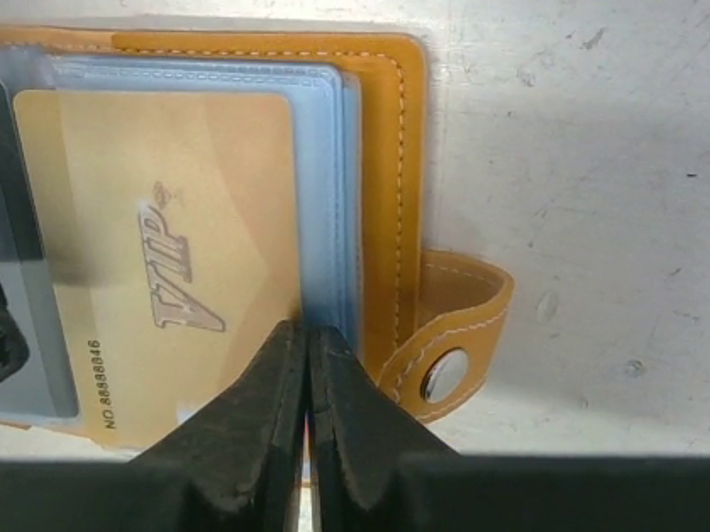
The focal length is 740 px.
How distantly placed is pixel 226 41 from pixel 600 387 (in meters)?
0.100

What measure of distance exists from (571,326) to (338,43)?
7.0 centimetres

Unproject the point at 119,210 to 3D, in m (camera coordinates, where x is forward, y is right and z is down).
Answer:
(0.145, -0.047, -0.011)

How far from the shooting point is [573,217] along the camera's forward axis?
0.136 m

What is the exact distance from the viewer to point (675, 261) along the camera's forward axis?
0.136 metres

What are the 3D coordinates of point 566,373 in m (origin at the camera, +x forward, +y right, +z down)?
(0.152, 0.043, 0.022)

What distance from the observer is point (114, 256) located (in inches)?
5.90

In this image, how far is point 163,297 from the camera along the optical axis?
0.152 meters

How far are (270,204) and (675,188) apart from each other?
7.2 cm

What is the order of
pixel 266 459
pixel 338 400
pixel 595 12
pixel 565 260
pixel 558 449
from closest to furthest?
pixel 266 459 → pixel 338 400 → pixel 595 12 → pixel 565 260 → pixel 558 449

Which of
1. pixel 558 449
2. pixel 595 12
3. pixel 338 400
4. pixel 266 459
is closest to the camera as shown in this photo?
pixel 266 459

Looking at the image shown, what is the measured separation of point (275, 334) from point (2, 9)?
0.086 metres

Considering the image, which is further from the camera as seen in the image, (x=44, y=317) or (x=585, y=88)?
(x=44, y=317)

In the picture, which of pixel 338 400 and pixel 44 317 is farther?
pixel 44 317

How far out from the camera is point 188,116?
0.133m

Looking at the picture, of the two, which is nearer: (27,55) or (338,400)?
(338,400)

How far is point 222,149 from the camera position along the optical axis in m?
0.135

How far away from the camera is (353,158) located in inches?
5.25

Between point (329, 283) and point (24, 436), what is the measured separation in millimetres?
111

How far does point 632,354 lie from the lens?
0.480 feet

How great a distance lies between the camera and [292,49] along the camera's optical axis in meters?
0.131

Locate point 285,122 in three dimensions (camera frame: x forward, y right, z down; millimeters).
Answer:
(130, -13, -26)
